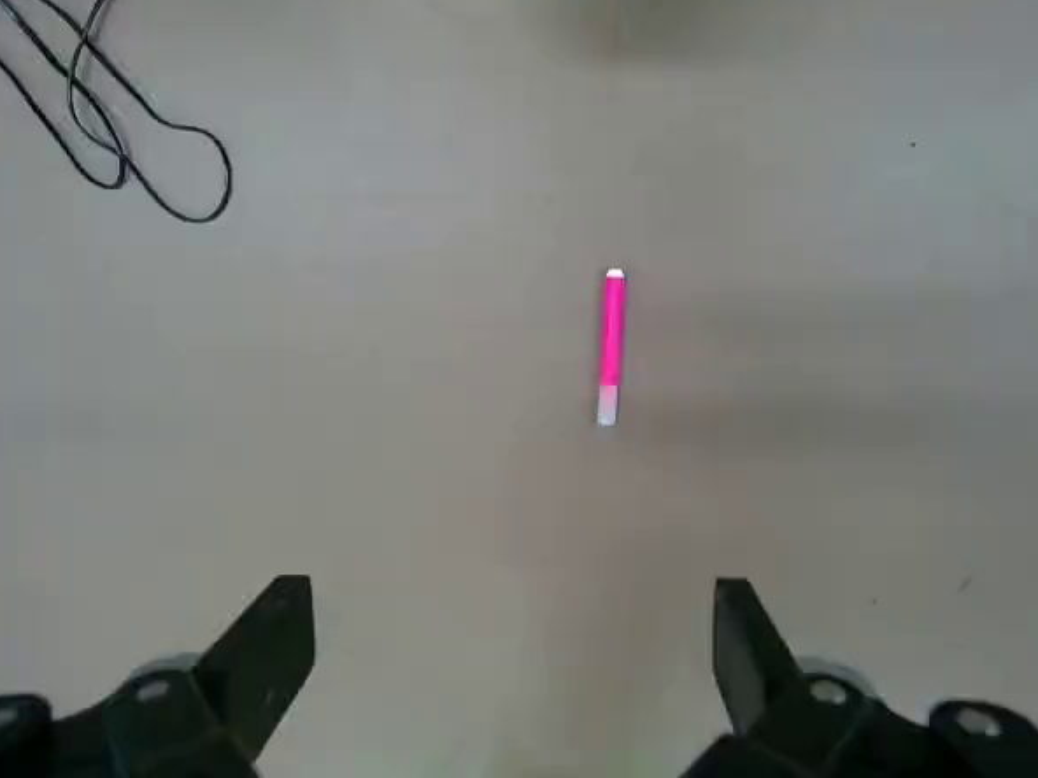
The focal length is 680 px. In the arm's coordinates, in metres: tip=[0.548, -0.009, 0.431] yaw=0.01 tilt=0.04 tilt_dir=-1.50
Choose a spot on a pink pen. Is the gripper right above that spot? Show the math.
Pink pen: pixel (614, 279)
Going straight down, the gripper lands at: (551, 343)
Gap right in the image ≈ 0.054 m
Gap up in the image ≈ 0.055 m
Image right, in the arm's axes = (cos(yaw), sin(yaw)) = (cos(0.01), sin(0.01)) = (1.000, 0.010)
Image up, in the arm's axes = (-sin(yaw), cos(yaw)) = (-0.010, 1.000)
Move = gap right · image right + gap up · image up = 0.054 · (1.000, 0.010) + 0.055 · (-0.010, 1.000) = (0.053, 0.056) m
New position = tip + move = (0.548, -0.009) + (0.053, 0.056) = (0.601, 0.047) m
Distance to move = √(0.053² + 0.056²) = 0.077 m
Lined up (within 0.02 m)? 0.077 ≥ 0.02, so no
